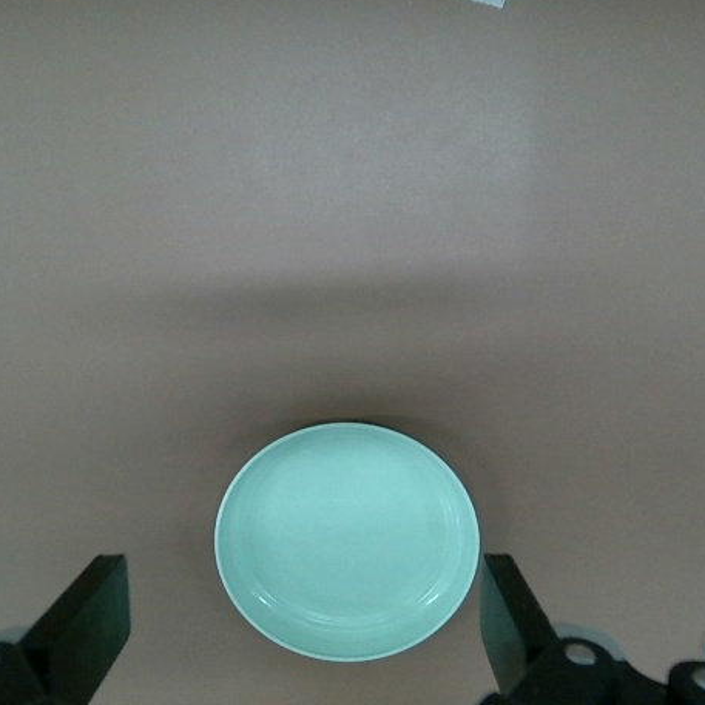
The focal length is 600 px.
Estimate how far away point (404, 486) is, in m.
0.456
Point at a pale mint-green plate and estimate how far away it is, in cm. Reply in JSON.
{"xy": [347, 534], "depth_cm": 46.7}
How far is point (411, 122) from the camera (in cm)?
40.7
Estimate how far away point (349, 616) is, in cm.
47.7
